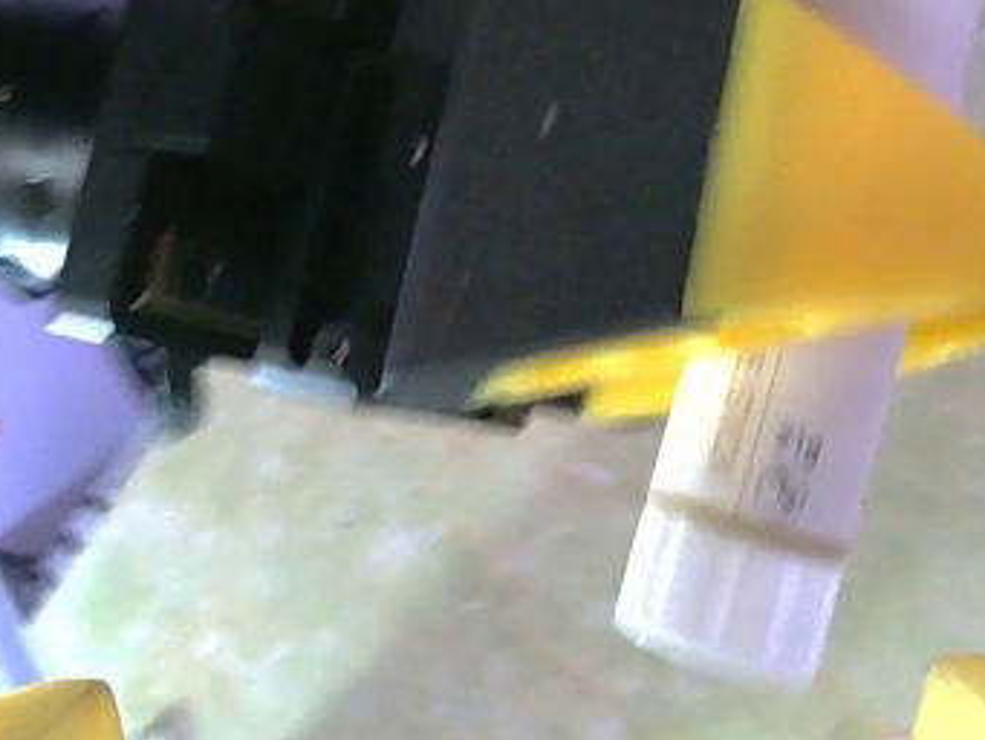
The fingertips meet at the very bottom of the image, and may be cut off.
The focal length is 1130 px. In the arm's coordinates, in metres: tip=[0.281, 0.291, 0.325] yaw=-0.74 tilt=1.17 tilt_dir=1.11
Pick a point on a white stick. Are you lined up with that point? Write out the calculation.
White stick: at (792, 452)
Spot straight below the gripper: below the picture
Gap right in the picture ≈ 0.017 m
Gap up in the picture ≈ 0.033 m
Picture right, in the arm's axes = (cos(yaw), sin(yaw)) = (cos(-0.74), sin(-0.74)) = (0.738, -0.674)
Picture up, in the arm's axes = (-sin(yaw), cos(yaw)) = (0.674, 0.738)
Move = gap right * picture right + gap up * picture up = 0.017 * (0.738, -0.674) + 0.033 * (0.674, 0.738) = (0.035, 0.013) m
Target = tip + move = (0.281, 0.291) + (0.035, 0.013) = (0.316, 0.304) m
Length of the move = sqrt(0.035^2 + 0.013^2) = 0.037 m
Lined up (within 0.02 m)? 0.037 >= 0.02, so no
